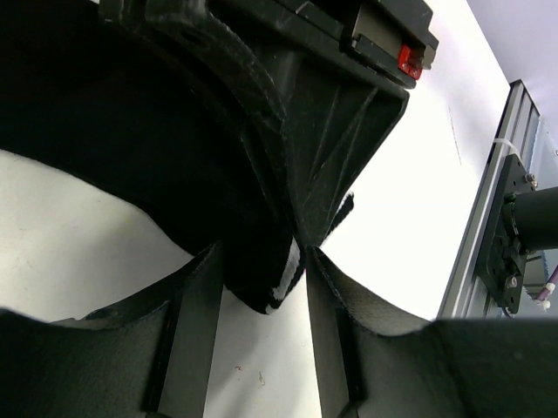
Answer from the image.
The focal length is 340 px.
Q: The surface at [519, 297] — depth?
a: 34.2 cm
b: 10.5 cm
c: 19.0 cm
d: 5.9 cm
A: a: 34.2 cm
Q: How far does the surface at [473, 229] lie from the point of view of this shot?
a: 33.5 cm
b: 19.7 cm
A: a: 33.5 cm
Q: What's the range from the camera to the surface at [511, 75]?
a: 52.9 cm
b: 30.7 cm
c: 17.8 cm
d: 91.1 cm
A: a: 52.9 cm
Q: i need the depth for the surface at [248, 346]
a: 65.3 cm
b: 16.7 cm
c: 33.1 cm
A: b: 16.7 cm
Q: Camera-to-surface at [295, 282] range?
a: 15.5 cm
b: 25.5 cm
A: a: 15.5 cm
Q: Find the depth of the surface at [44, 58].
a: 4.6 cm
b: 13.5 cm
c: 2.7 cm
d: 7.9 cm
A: b: 13.5 cm
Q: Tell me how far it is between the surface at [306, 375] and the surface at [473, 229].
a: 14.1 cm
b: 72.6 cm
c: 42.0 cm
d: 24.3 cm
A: d: 24.3 cm
